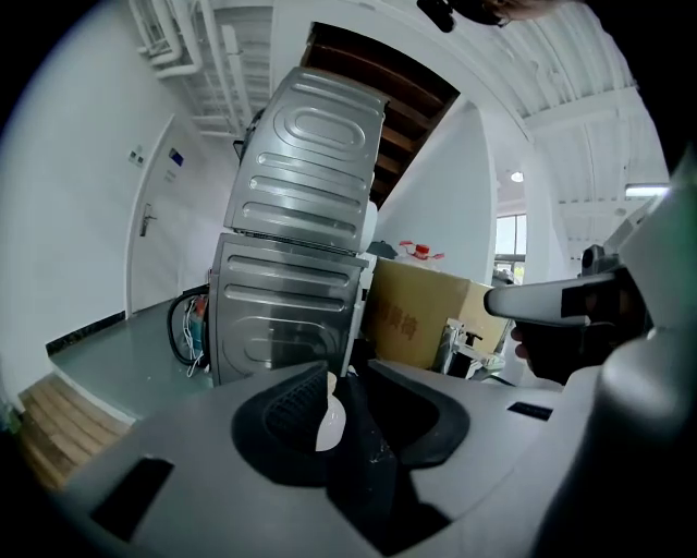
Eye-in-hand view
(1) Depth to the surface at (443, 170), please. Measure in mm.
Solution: 1162 millimetres
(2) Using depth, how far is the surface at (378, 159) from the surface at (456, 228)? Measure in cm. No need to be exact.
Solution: 107 centimetres
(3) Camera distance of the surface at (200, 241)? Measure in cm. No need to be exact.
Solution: 209 centimetres
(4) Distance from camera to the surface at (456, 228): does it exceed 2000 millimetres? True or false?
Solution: false
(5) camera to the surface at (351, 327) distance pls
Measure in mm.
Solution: 620 millimetres
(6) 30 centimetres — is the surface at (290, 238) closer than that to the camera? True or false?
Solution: false
